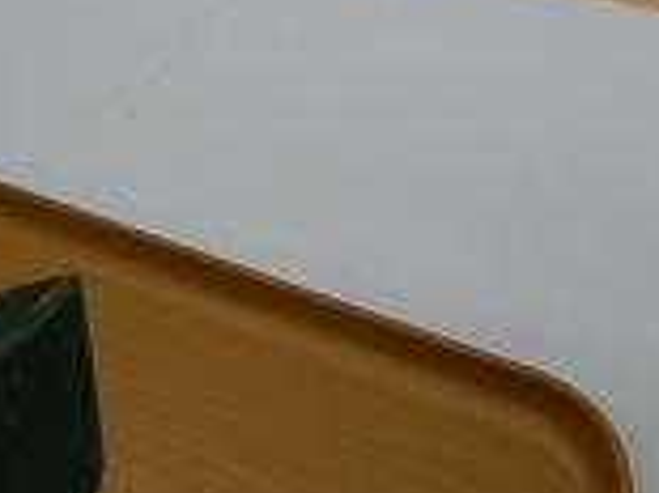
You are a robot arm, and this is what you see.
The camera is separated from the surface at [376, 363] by 0.256 meters.
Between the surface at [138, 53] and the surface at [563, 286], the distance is 0.217 meters.
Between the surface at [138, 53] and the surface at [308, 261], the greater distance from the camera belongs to the surface at [138, 53].
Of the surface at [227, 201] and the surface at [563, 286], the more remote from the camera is the surface at [227, 201].
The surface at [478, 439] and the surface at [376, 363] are 0.037 meters apart.
